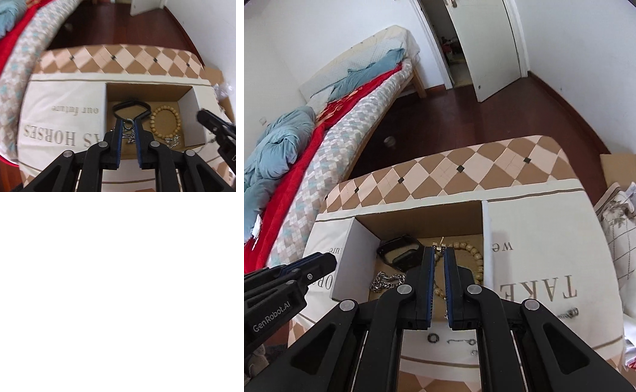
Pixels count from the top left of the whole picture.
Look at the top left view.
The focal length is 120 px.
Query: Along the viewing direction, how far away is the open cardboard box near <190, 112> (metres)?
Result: roughly 0.205 metres
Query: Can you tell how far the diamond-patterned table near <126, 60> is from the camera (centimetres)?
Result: roughly 30.8 centimetres
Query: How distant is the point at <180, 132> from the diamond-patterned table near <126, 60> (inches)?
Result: roughly 9.1 inches
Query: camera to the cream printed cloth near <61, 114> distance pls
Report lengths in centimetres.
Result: roughly 23.4 centimetres
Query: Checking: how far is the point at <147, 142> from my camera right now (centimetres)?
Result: roughly 8.0 centimetres
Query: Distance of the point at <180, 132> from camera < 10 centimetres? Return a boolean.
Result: false
